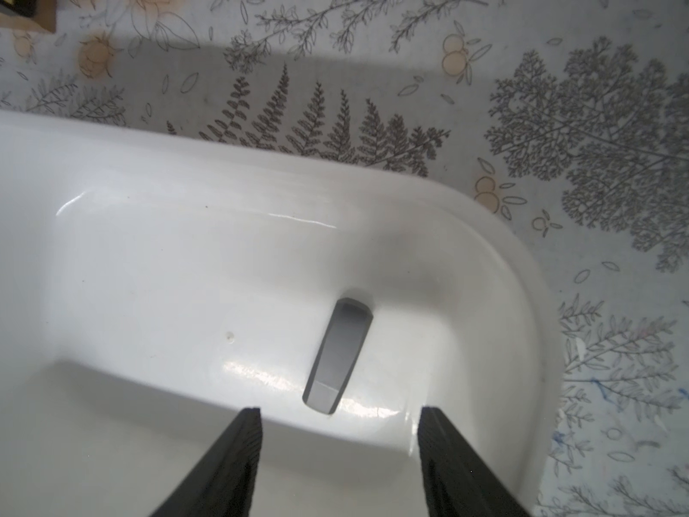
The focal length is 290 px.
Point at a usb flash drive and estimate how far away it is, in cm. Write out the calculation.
Pixel: (337, 356)
Edge pixels: (316, 411), (358, 301)
Span in the image = sqrt((358 - 316)^2 + (411 - 301)^2) = 118 px
Actual span: about 5.9 cm
Depth = focal length * actual span / span in the image = 290 * 5.9 / 118 = 14.5 cm
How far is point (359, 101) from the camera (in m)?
0.137
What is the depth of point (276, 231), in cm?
14.5
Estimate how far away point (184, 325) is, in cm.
15.8
